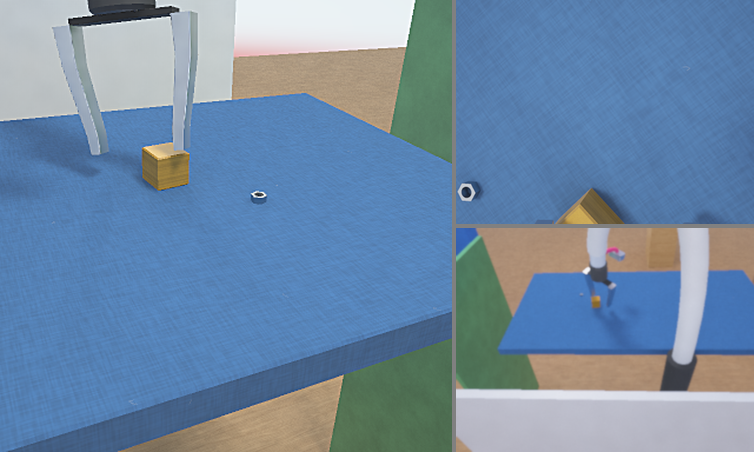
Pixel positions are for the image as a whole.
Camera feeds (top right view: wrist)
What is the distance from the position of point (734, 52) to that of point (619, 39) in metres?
0.075

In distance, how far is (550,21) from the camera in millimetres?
186

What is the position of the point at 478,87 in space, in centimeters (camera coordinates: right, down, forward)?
(-9.6, -1.9, 19.7)

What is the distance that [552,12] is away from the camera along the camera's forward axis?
18.6cm

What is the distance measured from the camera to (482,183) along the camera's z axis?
0.198 m

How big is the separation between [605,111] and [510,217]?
0.108 metres

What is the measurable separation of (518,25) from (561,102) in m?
0.066

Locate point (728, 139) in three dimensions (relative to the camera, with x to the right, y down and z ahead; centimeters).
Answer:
(8.0, 1.7, 16.7)

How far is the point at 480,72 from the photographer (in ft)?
0.644

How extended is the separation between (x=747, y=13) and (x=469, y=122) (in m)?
0.210

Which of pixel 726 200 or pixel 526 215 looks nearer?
pixel 726 200

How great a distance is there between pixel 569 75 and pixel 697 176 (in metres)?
0.111

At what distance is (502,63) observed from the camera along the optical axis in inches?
7.61

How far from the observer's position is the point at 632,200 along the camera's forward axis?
0.587ft

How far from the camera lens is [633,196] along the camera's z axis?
17.9 centimetres

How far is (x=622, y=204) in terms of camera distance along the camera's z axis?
18.0 centimetres

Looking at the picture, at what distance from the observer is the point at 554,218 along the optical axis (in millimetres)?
189

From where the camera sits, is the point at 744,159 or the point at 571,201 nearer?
the point at 744,159

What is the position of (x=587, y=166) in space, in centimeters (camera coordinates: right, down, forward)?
(-1.3, 3.9, 18.4)

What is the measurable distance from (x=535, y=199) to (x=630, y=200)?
70 millimetres
